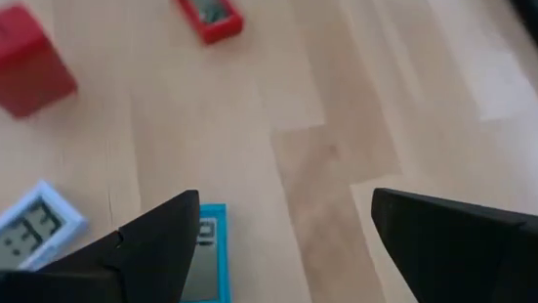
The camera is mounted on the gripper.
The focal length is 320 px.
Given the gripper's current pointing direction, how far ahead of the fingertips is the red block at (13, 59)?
Approximately 78 mm.

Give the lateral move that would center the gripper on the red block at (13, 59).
It comes to 142 mm left.

